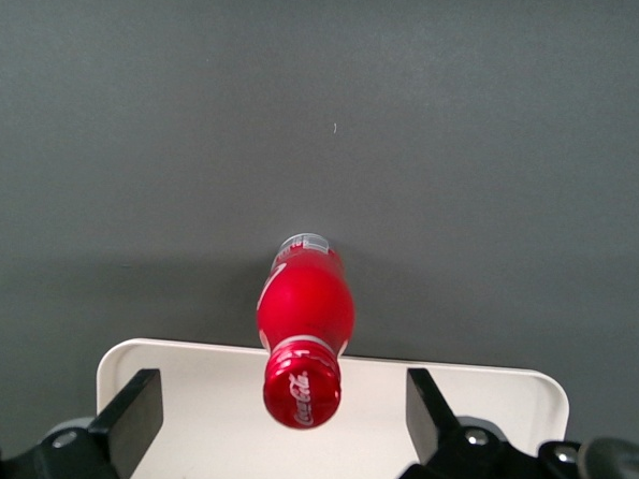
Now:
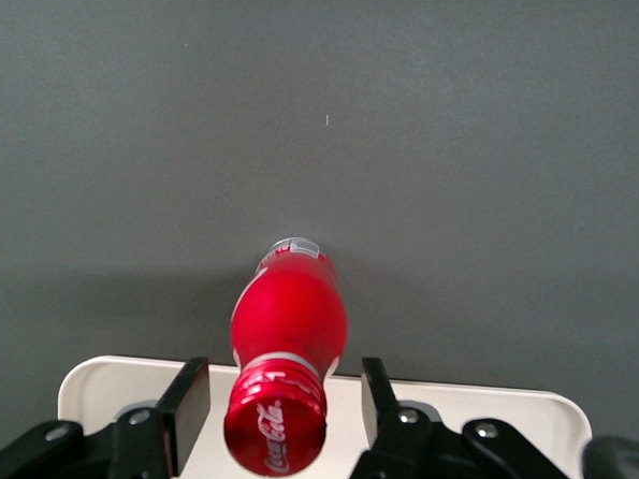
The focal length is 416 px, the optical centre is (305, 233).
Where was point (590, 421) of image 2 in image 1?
[568, 396]
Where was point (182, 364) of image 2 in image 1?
[205, 346]
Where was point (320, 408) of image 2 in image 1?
[336, 377]
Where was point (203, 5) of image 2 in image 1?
[223, 24]
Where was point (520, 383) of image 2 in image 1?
[506, 363]
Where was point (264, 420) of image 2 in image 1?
[295, 386]
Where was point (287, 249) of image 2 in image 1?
[300, 245]
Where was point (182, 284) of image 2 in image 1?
[205, 275]
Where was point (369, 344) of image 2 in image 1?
[373, 328]
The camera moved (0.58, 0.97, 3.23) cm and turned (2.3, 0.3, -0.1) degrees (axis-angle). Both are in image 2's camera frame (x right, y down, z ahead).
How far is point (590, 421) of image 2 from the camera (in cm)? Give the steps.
Same point in image 1: (568, 396)
Lens distortion: small
Without the rotation = (568, 396) rotated by (-2.3, -0.3, 0.1) degrees = (569, 415)
Parallax in x = 569 - 590 = -21 px
Pixels from centre = 569 - 305 = 264 px
Depth = (focal length · move right - pixels from centre · move ahead) / parallax = (416 · 0.58 - 264 · 3.23) / (-21) = (241.28 - 852.72) / (-21) = -611.44 / (-21) = 29.1 cm
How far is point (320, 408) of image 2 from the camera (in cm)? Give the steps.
Same point in image 1: (336, 377)
Lens distortion: small
Without the rotation = (336, 377) rotated by (-2.3, -0.3, 0.1) degrees = (334, 396)
Parallax in x = 334 - 320 = 14 px
Pixels from centre = 334 - 305 = 29 px
Depth = (focal length · move right - pixels from centre · move ahead) / parallax = (416 · 0.58 - 29 · 3.23) / 14 = (241.28 - 93.67) / 14 = 147.61 / 14 = 10.5 cm
